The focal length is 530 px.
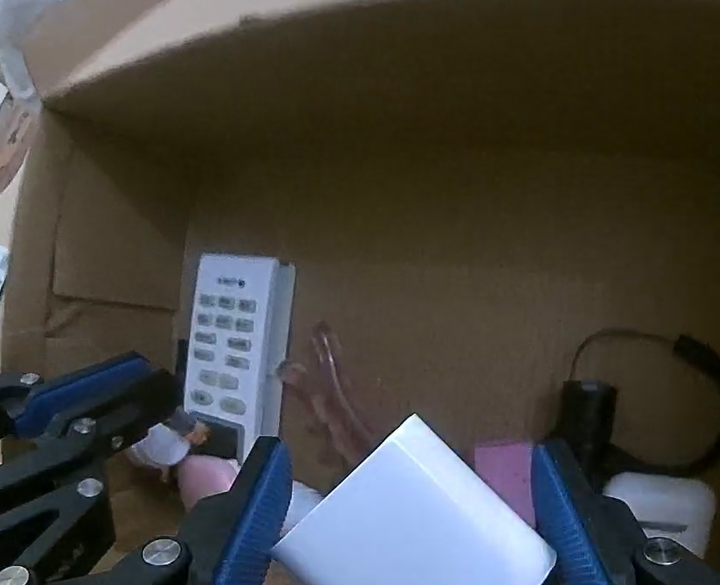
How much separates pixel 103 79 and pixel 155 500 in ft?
0.641

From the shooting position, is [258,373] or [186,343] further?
[186,343]

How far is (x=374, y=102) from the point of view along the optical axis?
175mm

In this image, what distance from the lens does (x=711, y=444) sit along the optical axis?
6.01 inches

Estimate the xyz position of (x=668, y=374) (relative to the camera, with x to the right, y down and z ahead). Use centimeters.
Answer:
(10.9, 2.8, 16.3)

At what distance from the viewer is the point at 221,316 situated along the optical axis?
9.12 inches

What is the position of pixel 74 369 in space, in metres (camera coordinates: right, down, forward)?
(-0.132, 0.033, 0.217)

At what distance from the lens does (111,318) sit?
23.6 cm

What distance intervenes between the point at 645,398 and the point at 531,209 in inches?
3.25

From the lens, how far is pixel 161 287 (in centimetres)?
26.3

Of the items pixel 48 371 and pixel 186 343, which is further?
pixel 186 343

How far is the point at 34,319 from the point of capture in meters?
0.197

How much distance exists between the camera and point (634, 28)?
10.1 cm

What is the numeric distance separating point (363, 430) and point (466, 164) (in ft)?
0.376

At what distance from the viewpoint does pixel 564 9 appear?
0.334 ft

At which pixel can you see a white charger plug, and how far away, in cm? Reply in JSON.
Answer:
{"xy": [414, 550], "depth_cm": 8.8}

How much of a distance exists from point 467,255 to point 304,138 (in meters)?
0.085

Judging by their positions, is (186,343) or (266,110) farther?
(186,343)
